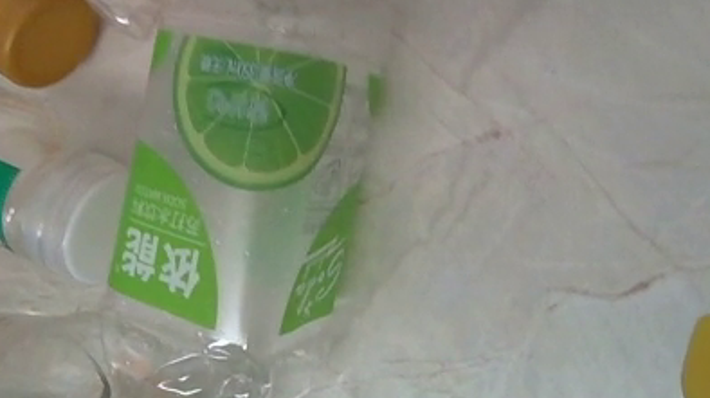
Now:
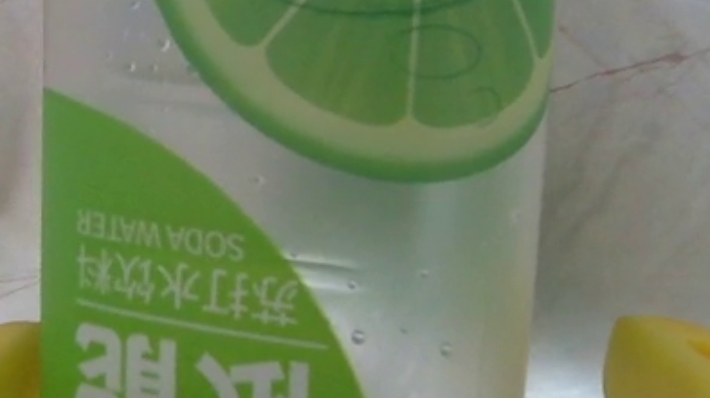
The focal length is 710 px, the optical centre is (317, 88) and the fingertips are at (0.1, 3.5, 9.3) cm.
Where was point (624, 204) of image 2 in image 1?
[474, 214]
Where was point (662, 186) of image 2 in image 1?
[493, 205]
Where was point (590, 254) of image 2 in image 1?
[457, 242]
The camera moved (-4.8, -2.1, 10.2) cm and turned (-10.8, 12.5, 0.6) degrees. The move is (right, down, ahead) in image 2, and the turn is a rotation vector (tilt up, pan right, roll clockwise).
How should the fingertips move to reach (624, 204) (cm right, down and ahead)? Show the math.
In image 1: (474, 214)
Lens distortion: small
With the camera's turn undone = (474, 214) rotated by (10.8, -12.5, -0.6) degrees = (316, 76)
Parallax in x = 316 - 624 = -308 px
Pixels from centre = 316 - 317 = -1 px
Depth = (focal length × move right - pixels from centre × move ahead) / parallax = (710 × (-4.8) - (-1) × 10.2) / (-308) = (-3408 - (-10.2)) / (-308) = -3397.8 / (-308) = 11.0 cm
Right of the camera = (x - centre x) × depth / focal length = (624 - 317) × 11.0 / 710 = 4.8 cm
Down from the camera = (y - centre y) × depth / focal length = (204 - 88) × 11.0 / 710 = 1.8 cm
From the fingertips = (right, down, depth) - fingertips = (4.8, 1.8, 11.0) - (0.1, 3.5, 9.3) = (4.7, -1.7, 1.7) cm
Between the fingers? no
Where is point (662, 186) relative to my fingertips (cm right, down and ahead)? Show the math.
In image 1: (493, 205)
Lens distortion: small
With the camera's turn undone = (493, 205) rotated by (10.8, -12.5, -0.6) degrees = (333, 67)
Parallax in x = 333 - 662 = -329 px
Pixels from centre = 333 - 317 = 16 px
Depth = (focal length × move right - pixels from centre × move ahead) / parallax = (710 × (-4.8) - 16 × 10.2) / (-329) = (-3408 - 163.2) / (-329) = -3571.2 / (-329) = 10.9 cm
Right of the camera = (x - centre x) × depth / focal length = (662 - 317) × 10.9 / 710 = 5.3 cm
Down from the camera = (y - centre y) × depth / focal length = (186 - 88) × 10.9 / 710 = 1.5 cm
From the fingertips = (right, down, depth) - fingertips = (5.3, 1.5, 10.9) - (0.1, 3.5, 9.3) = (5.2, -2.0, 1.6) cm
Between the fingers? no
